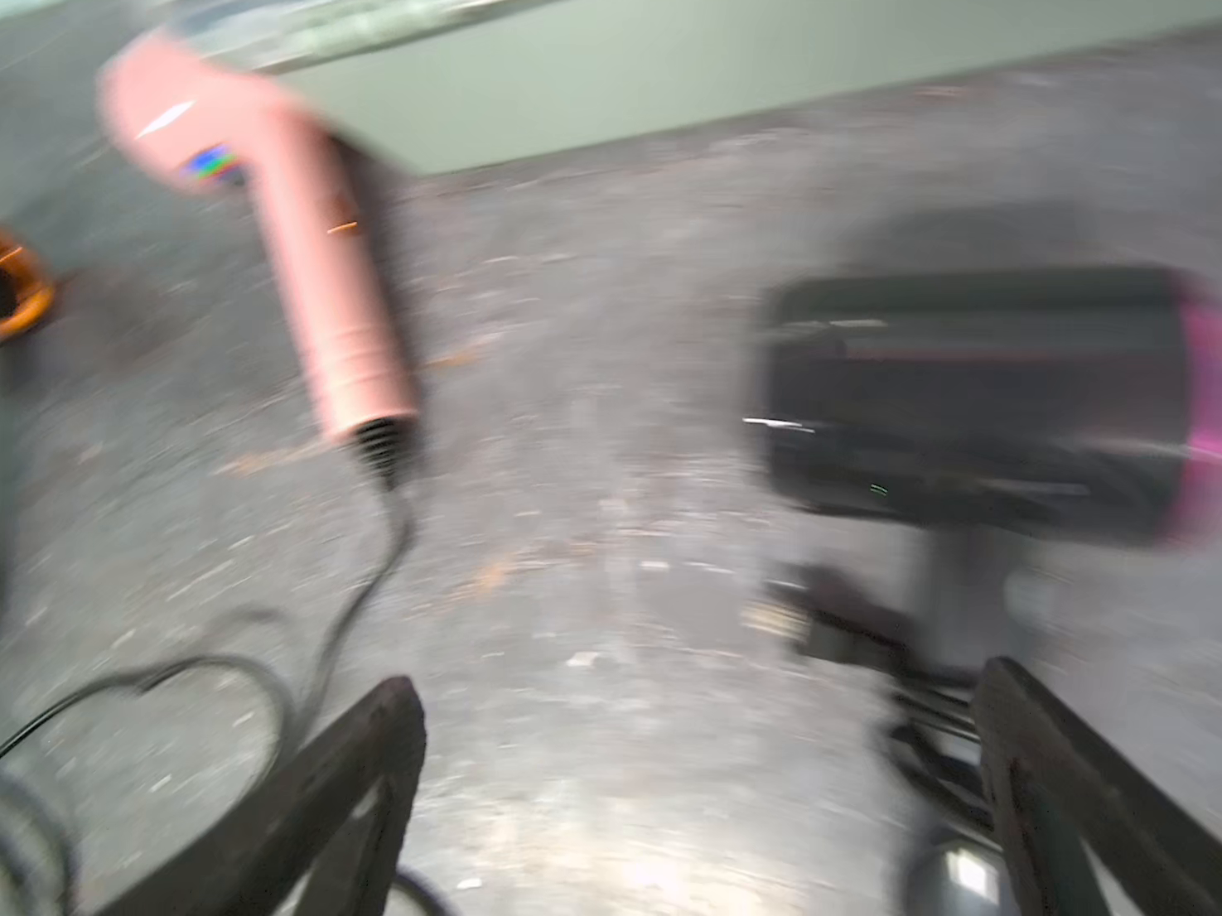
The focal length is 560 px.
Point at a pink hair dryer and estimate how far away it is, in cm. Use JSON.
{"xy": [197, 120], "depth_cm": 27.8}
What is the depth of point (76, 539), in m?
0.326
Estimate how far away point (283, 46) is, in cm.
18.2
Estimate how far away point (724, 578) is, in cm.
22.0
